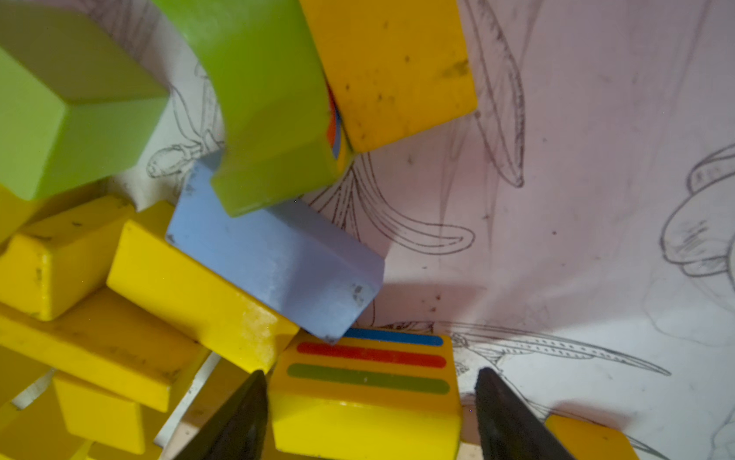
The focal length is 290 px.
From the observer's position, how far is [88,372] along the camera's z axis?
0.10 metres

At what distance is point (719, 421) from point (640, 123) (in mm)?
114

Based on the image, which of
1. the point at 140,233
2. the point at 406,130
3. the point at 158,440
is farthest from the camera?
the point at 158,440

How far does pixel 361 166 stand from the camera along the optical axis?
0.09 metres

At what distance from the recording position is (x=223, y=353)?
10.7 centimetres

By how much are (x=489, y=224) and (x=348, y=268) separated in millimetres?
45

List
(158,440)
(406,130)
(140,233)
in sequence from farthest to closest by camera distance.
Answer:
1. (158,440)
2. (140,233)
3. (406,130)

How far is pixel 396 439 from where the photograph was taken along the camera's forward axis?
0.295ft

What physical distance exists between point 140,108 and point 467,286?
108 mm

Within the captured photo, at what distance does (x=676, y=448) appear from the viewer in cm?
11.8

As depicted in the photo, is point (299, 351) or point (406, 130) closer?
point (406, 130)

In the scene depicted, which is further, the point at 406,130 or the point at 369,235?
the point at 369,235

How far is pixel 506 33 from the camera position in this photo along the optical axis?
70 millimetres

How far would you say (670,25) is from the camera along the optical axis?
0.07m

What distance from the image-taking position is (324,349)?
10.0 centimetres

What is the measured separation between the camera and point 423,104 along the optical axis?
6.5 cm

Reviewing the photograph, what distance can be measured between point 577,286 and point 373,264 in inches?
2.62

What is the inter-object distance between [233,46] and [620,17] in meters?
0.09

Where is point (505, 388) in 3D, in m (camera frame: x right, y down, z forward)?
(0.039, 0.041, 0.084)

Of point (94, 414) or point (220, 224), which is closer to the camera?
point (220, 224)

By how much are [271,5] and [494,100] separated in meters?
0.06

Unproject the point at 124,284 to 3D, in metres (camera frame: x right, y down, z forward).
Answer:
(-0.081, 0.017, 0.100)

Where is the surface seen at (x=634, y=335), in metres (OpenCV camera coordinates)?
(0.090, 0.033, 0.100)
